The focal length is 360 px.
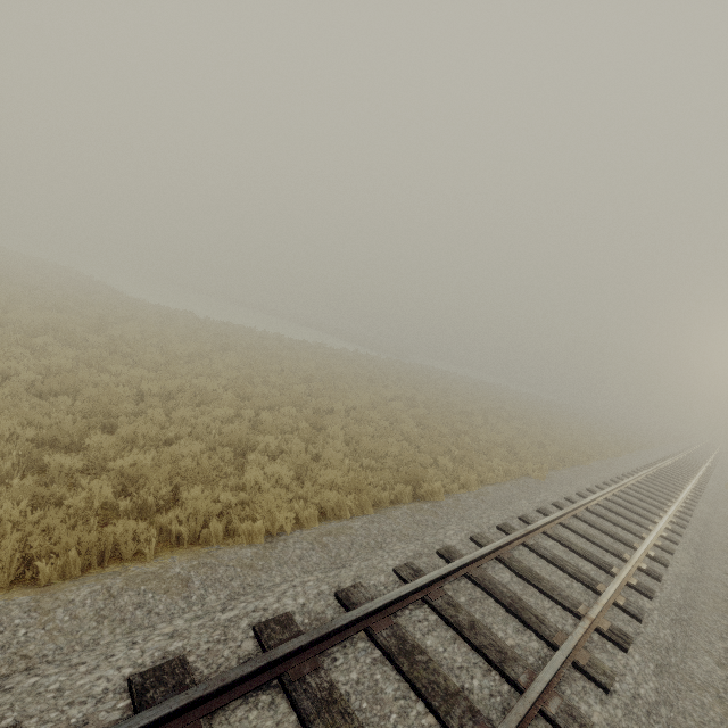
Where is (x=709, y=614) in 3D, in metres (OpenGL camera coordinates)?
(6.48, -4.71, -6.84)

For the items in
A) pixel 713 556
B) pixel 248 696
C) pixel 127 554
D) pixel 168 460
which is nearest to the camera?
pixel 248 696

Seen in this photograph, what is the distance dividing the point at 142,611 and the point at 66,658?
0.68m

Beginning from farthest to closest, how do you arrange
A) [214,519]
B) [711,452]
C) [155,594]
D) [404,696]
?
[711,452]
[214,519]
[155,594]
[404,696]

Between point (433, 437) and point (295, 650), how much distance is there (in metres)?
10.8

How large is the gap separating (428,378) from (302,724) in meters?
30.0

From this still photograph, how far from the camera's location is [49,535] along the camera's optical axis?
14.8 feet

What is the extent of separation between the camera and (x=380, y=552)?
566cm

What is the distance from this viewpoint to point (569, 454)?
16406 millimetres

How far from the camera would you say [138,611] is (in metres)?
3.67

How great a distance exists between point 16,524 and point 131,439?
291 centimetres

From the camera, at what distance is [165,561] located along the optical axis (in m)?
4.59

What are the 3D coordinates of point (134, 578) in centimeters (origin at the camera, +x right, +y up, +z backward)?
(-255, -239, -405)

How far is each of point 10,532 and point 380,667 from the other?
14.6 ft

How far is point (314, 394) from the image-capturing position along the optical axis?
49.8ft

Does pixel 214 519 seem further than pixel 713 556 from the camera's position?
No

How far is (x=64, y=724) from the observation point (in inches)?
100

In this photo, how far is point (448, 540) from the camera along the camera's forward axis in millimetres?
6414

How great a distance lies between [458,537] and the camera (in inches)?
261

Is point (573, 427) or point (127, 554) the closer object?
point (127, 554)

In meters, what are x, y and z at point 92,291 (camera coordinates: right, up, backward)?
(-18.99, 5.06, -25.48)

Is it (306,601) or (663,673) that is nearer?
(306,601)
